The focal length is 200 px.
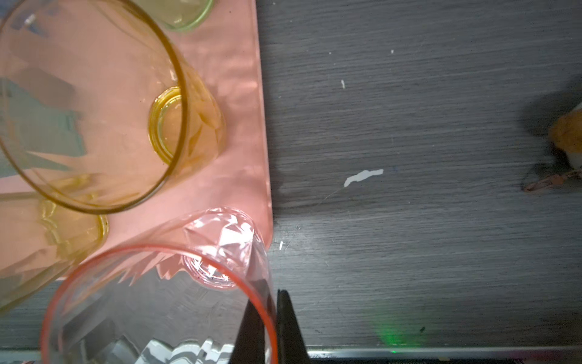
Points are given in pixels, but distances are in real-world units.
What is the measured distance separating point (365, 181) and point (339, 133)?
44mm

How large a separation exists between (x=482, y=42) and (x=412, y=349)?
0.811 ft

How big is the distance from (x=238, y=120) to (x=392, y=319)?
216 mm

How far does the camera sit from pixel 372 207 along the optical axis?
174mm

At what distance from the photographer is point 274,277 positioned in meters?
0.187

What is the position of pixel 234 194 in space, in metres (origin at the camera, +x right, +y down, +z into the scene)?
(-0.038, 0.010, 0.176)

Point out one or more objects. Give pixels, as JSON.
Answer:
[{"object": "pink glass", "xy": [158, 284]}]

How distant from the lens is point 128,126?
0.173 m

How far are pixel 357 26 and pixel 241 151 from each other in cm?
12.8

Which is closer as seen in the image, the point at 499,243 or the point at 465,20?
the point at 465,20

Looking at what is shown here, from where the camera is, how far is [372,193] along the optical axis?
172mm

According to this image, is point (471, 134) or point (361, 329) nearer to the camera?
point (471, 134)

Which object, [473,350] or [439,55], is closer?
[439,55]

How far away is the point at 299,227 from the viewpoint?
0.180m

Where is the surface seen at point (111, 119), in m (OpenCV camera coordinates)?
(-0.142, -0.051, 0.173)

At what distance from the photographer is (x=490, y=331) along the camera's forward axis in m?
0.182

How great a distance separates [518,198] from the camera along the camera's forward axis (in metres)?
0.166

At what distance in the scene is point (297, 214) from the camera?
0.178 metres
